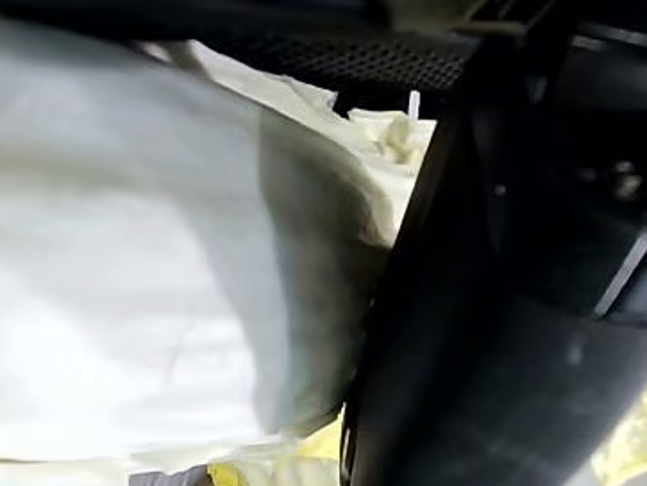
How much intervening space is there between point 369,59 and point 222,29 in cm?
2.2

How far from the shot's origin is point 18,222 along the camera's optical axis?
76mm

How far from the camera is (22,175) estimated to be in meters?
0.075

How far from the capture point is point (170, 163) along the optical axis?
7.5 centimetres

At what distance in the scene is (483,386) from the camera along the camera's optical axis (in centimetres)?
6.4

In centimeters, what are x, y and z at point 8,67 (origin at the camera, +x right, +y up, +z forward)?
(-4.0, 2.3, 7.2)

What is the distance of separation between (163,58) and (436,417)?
0.060 meters

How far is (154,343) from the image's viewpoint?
0.270 ft

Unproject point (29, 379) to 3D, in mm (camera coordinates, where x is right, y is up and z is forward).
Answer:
(-41, -19, 78)

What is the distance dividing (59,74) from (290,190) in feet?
0.111

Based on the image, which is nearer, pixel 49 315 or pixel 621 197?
pixel 621 197

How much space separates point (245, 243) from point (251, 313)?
0.011 m

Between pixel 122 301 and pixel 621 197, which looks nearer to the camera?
pixel 621 197

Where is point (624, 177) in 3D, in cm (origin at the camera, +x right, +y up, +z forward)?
(2.9, 0.6, 5.2)

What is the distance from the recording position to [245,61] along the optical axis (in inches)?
3.19

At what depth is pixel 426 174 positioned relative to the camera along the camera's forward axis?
0.220ft

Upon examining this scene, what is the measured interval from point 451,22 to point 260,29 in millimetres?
25

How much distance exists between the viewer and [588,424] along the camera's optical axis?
6.4 centimetres

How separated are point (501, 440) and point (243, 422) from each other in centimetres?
4.0

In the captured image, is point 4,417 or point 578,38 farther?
point 4,417

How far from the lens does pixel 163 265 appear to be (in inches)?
3.09
